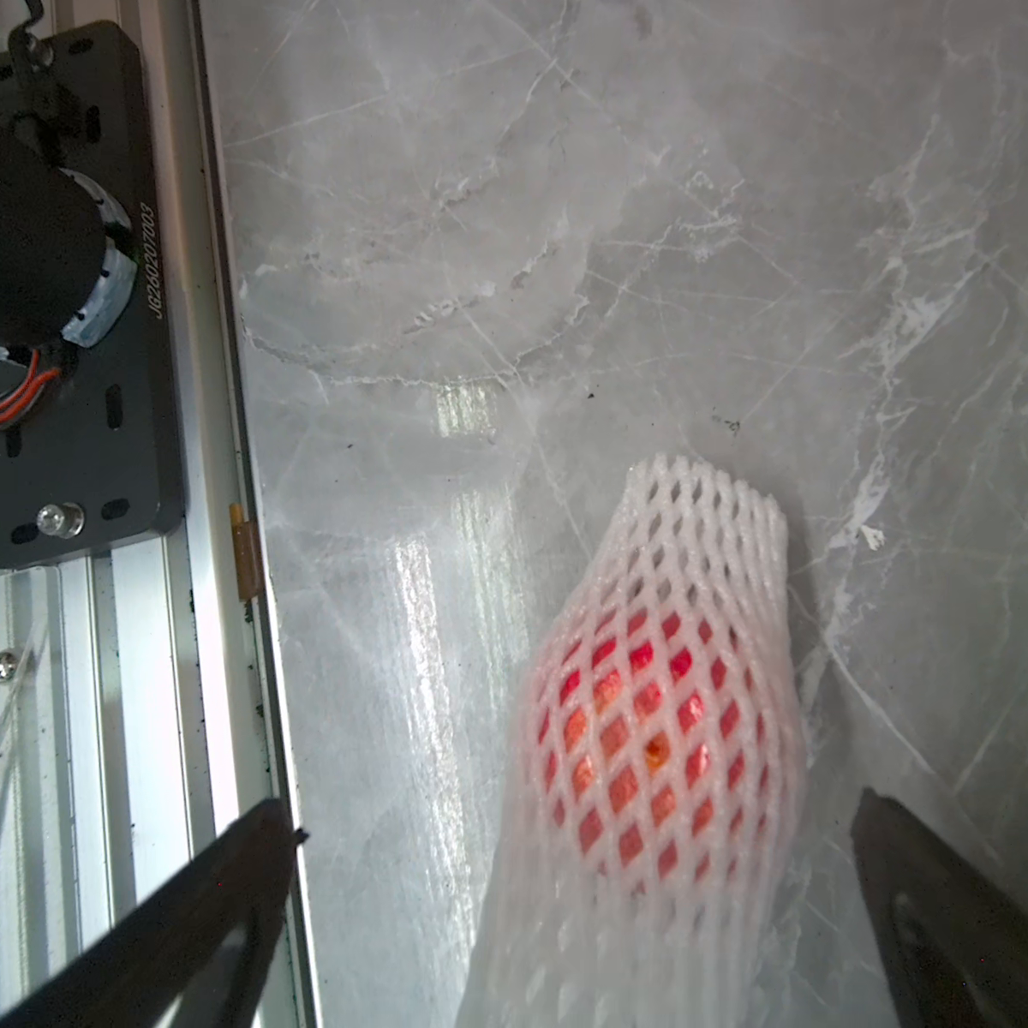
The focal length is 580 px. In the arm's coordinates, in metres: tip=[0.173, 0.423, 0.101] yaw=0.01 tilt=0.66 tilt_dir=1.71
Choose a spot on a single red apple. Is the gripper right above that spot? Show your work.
Single red apple: pixel (648, 744)
Going straight down, the gripper lands at: (595, 768)
Offset right in the picture ≈ 0.012 m
Offset up in the picture ≈ 0.005 m
Picture right, in the arm's axes = (cos(yaw), sin(yaw)) = (cos(0.01), sin(0.01)) = (1.000, 0.010)
Picture up, in the arm's axes = (-sin(yaw), cos(yaw)) = (-0.010, 1.000)
Move = offset right * picture right + offset up * picture up = 0.012 * (1.000, 0.010) + 0.005 * (-0.010, 1.000) = (0.012, 0.005) m
Goal = tip + move = (0.173, 0.423) + (0.012, 0.005) = (0.185, 0.428) m
Distance to move = sqrt(0.012^2 + 0.005^2) = 0.013 m
Lined up (within 0.02 m)? 0.013 < 0.02, so yes
